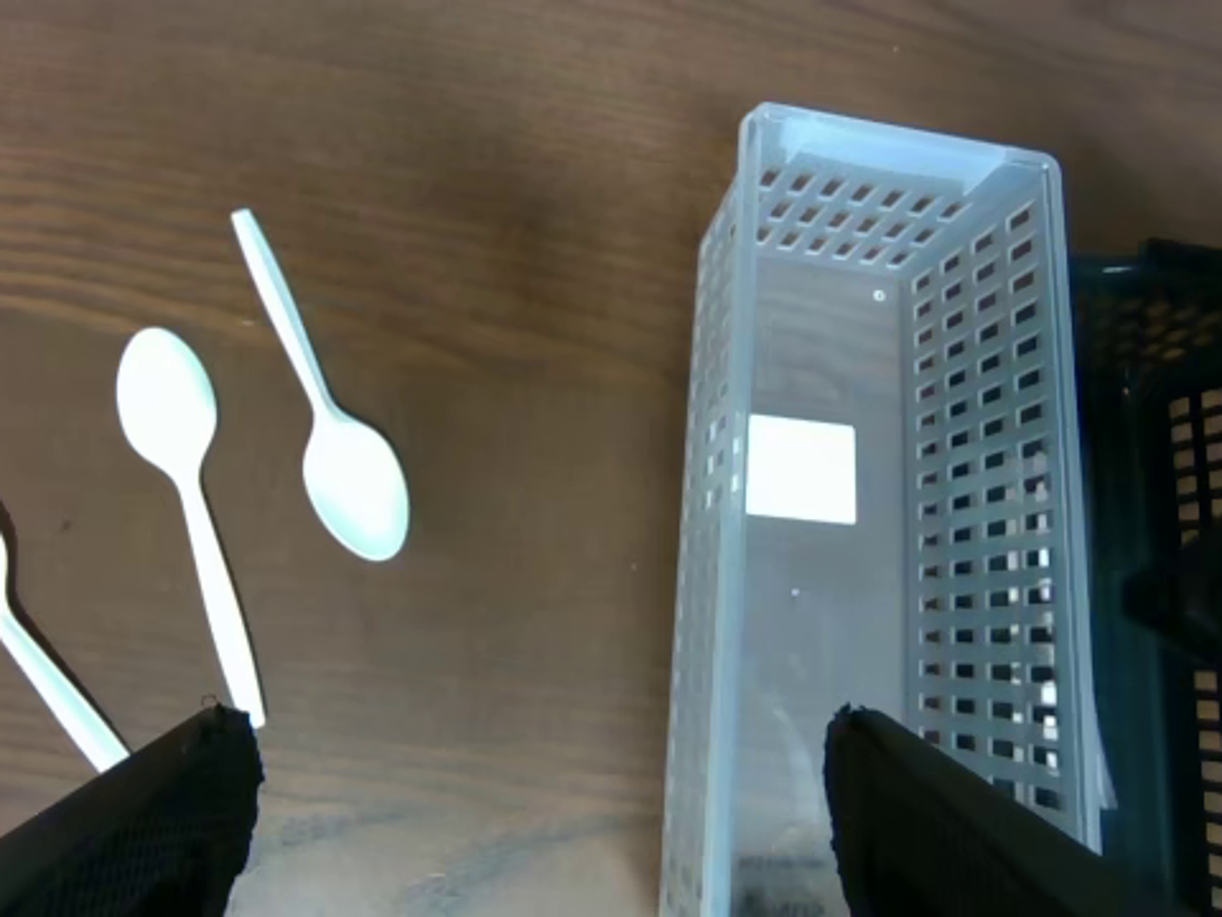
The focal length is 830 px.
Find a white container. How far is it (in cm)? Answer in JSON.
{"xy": [887, 559], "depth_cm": 36.7}
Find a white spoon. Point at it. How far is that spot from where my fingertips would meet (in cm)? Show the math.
Where the fingertips would meet: pixel (524, 752), depth: about 9.5 cm
White spoon: pixel (161, 385), depth: about 33.9 cm
Ahead = object depth - fingertip depth = 33.9 - 9.5 = 24.4 cm
Right of the fingertips: about -15.2 cm
Down from the fingertips: about -6.4 cm
Distance = sqrt(ahead^2 + right^2 + down^2) = sqrt(24.4^2 + (-15.2)^2 + (-6.4)^2) = 29.5 cm
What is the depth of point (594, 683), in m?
0.34
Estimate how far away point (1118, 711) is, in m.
0.36
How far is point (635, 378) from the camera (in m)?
0.37
